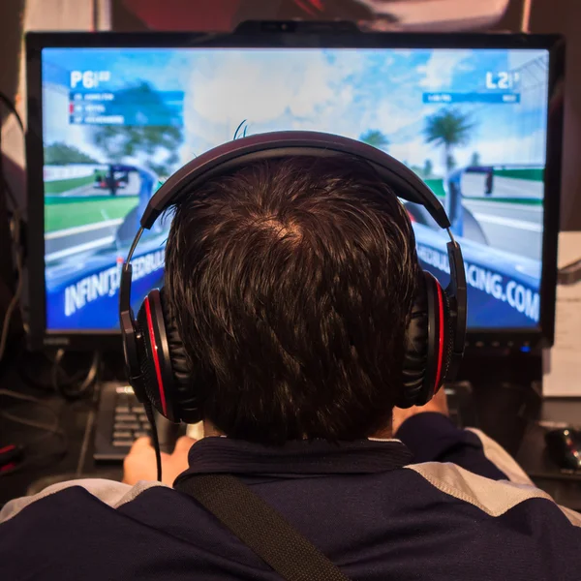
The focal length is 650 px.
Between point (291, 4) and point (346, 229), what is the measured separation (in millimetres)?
841

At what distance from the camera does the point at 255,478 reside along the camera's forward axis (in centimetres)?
54

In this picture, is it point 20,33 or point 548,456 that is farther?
point 20,33

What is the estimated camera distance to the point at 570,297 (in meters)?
1.15

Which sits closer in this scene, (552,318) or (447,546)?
(447,546)

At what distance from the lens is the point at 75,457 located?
95cm

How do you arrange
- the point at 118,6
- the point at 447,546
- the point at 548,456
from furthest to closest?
the point at 118,6 → the point at 548,456 → the point at 447,546

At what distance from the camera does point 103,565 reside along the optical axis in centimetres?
49

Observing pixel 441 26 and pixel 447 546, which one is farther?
pixel 441 26

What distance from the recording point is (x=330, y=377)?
1.78ft

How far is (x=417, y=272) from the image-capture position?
0.57 metres

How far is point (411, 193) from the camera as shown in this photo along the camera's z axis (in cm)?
56

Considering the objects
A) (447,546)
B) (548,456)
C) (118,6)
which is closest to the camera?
(447,546)

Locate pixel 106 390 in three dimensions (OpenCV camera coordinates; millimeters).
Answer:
(-299, 162, 1056)

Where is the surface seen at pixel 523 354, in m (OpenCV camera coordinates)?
(0.45, 0.12, 1.25)

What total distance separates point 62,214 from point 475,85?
2.21 ft

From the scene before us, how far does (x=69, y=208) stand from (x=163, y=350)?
54cm

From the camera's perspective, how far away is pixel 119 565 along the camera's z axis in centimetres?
49

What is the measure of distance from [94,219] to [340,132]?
0.41 m

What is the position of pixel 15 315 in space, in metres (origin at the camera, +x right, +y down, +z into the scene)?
(-0.50, 0.04, 1.18)

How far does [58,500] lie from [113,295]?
0.52 metres

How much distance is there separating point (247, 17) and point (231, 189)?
0.79m

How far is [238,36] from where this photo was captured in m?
0.98
